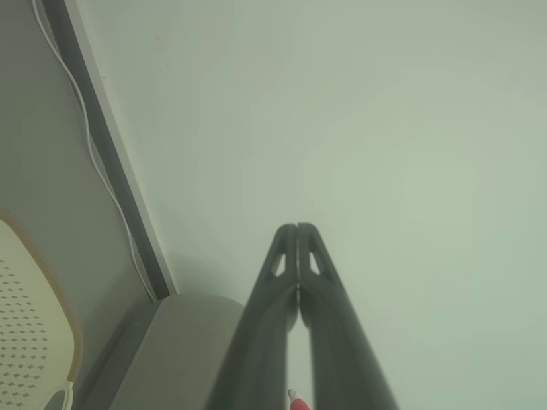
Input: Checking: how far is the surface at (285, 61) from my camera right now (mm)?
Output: 640 mm
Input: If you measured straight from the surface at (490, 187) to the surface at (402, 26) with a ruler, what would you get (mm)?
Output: 411 mm
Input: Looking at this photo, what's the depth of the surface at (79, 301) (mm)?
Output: 705 mm
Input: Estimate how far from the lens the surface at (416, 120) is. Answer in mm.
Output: 654 mm
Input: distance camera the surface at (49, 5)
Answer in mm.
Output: 644 mm
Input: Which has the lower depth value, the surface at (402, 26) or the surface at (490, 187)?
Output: the surface at (402, 26)
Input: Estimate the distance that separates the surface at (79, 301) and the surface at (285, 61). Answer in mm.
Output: 655 mm
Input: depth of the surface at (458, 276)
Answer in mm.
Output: 830 mm
